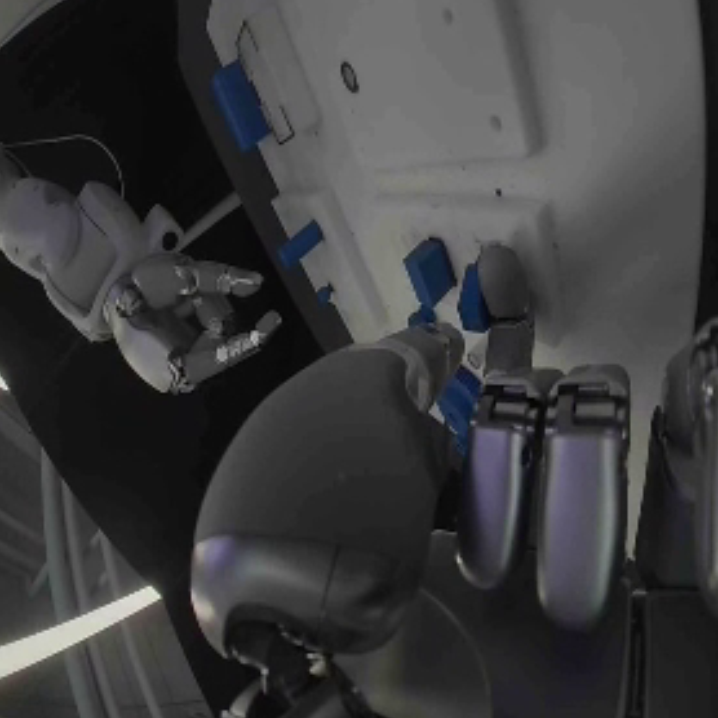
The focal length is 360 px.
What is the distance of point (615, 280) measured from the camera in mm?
94

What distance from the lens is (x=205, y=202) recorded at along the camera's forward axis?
1215 mm

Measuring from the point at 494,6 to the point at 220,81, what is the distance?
0.807 ft

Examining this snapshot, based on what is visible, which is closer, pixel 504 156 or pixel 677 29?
pixel 677 29

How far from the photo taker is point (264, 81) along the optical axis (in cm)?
19.9

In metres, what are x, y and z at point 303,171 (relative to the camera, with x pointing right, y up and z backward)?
(-0.050, 0.122, -0.277)

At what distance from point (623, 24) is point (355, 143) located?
5.40 inches

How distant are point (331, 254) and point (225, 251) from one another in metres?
1.141

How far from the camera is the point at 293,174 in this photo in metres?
0.300

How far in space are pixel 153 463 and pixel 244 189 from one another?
96.6cm

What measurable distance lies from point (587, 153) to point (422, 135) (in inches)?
2.57

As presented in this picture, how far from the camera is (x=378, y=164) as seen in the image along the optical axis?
16.3cm

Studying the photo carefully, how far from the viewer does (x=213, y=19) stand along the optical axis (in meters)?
0.265

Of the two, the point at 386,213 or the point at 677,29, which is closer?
the point at 677,29

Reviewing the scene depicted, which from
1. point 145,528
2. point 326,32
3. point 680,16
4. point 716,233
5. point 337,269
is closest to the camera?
point 680,16

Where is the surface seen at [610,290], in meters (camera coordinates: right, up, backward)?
(0.085, 0.019, -0.098)

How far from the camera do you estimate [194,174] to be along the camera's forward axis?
1.158 metres

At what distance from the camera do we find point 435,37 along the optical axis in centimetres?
9.2

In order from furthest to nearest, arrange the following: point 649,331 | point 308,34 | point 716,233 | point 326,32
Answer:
point 308,34 > point 326,32 > point 649,331 > point 716,233

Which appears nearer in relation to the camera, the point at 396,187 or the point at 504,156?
the point at 504,156

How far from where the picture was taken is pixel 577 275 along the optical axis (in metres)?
0.108

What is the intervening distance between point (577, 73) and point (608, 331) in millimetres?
77

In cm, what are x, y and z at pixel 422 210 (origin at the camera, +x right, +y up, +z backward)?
(2.8, 5.5, -15.4)
